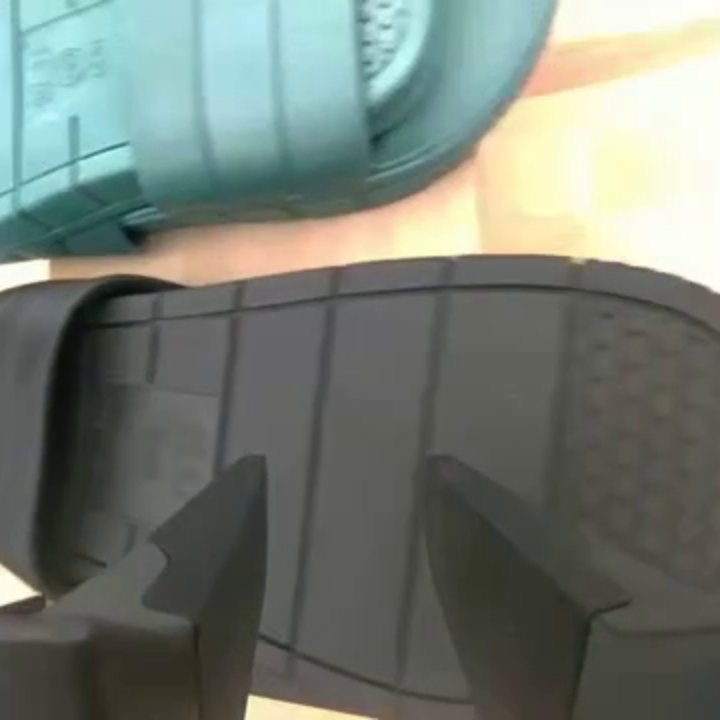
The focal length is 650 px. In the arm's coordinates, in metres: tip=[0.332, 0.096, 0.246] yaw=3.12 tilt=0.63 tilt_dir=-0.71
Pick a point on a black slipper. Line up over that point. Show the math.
Black slipper: pixel (357, 419)
Where the gripper would land: (441, 448)
Offset right in the image ≈ -0.021 m
Offset up in the image ≈ 0.007 m
Image right, in the arm's axes = (cos(yaw), sin(yaw)) = (cos(3.12), sin(3.12)) = (-1.000, 0.022)
Image up, in the arm's axes = (-sin(yaw), cos(yaw)) = (-0.022, -1.000)
Move = offset right * image right + offset up * image up = -0.021 * (-1.000, 0.022) + 0.007 * (-0.022, -1.000) = (0.021, -0.007) m
New position = tip + move = (0.332, 0.096) + (0.021, -0.007) = (0.353, 0.089) m
Distance to move = sqrt(0.021^2 + (-0.007)^2) = 0.022 m
Lined up already (within 0.02 m)? 0.022 >= 0.02, so no
